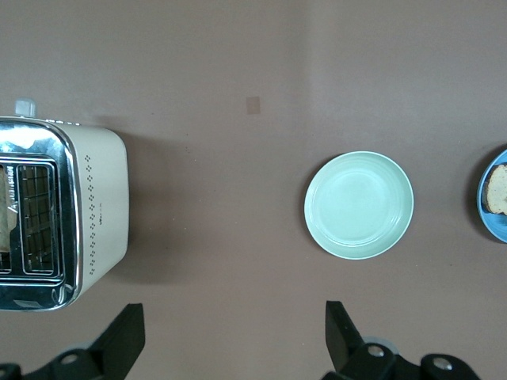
Query: For someone facing the lens head-on, which arm, left or right, could reach the toaster without crossing their body?
Result: right
Query: If the camera were level and pointing due south, would the toaster be toward the west or east?
Result: east
